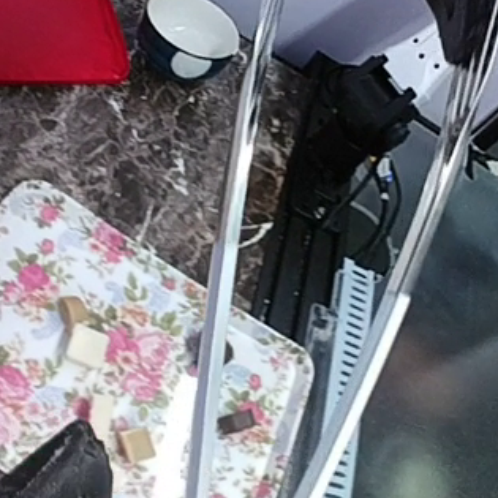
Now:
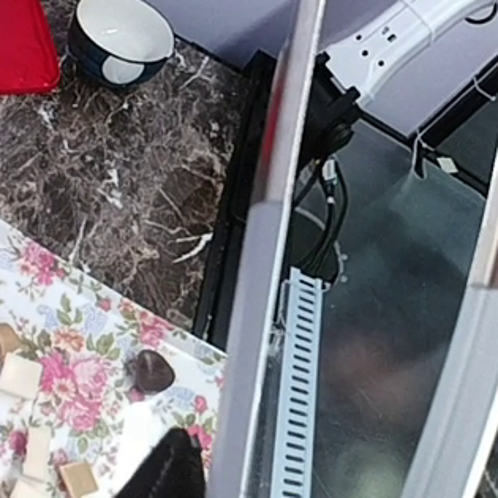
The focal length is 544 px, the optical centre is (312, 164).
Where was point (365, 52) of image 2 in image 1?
[422, 55]
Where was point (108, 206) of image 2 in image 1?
[174, 192]
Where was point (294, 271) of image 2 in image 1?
[348, 262]
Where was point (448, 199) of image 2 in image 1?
[496, 202]
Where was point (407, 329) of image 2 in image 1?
[452, 323]
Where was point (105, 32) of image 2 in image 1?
[173, 29]
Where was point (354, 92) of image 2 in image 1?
[411, 93]
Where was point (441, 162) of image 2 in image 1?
[491, 165]
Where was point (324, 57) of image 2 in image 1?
[382, 59]
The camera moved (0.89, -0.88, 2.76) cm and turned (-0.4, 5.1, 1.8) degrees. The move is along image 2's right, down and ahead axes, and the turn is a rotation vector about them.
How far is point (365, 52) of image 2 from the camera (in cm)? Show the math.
Same point in image 1: (422, 55)
Lens distortion: small
Corrected for the turn = (422, 55) rotated by (0.4, -5.1, -1.8) degrees = (369, 50)
Disparity in x = 369 - 365 = 4 px, too small to triangulate
Estimated depth ≈ 51.3 cm
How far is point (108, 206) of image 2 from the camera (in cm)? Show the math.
Same point in image 1: (174, 192)
Lens distortion: too large to triangulate
Estimated depth ≈ 46.3 cm
